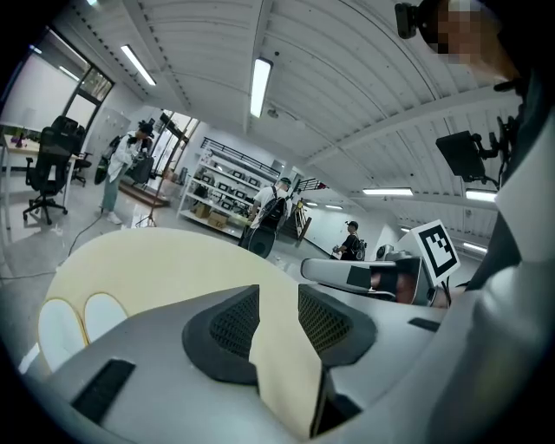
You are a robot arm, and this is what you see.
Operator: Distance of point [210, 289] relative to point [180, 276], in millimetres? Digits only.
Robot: 121
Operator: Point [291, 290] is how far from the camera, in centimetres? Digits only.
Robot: 64.4
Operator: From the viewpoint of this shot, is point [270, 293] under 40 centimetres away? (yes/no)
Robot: no
